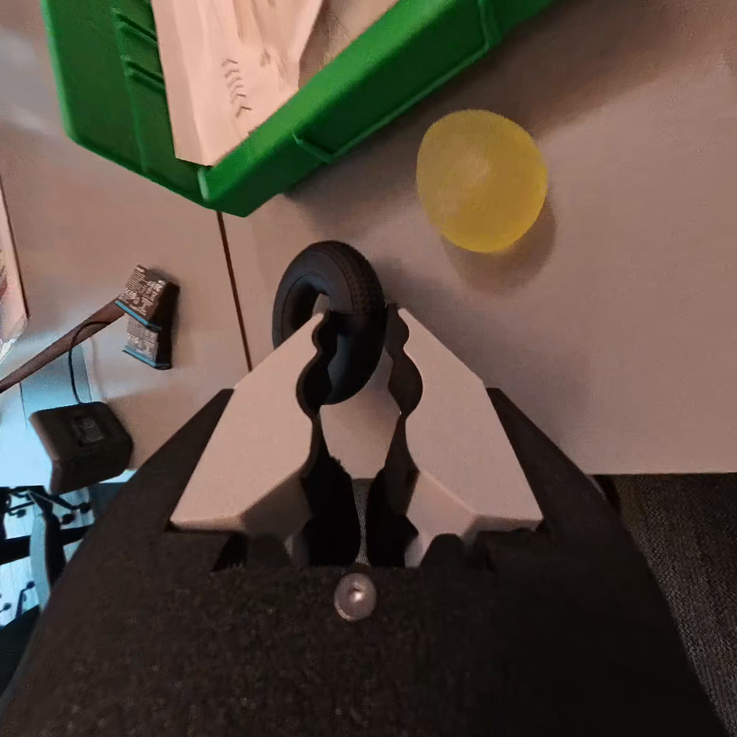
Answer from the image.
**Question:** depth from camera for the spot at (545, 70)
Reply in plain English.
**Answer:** In this image, the depth of the spot at (545, 70) is roughly 13.2 centimetres.

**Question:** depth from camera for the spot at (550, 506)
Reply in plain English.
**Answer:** In this image, the depth of the spot at (550, 506) is roughly 6.8 centimetres.

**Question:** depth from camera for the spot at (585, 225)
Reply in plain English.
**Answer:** In this image, the depth of the spot at (585, 225) is roughly 13.1 centimetres.

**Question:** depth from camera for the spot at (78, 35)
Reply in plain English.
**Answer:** In this image, the depth of the spot at (78, 35) is roughly 13.3 centimetres.

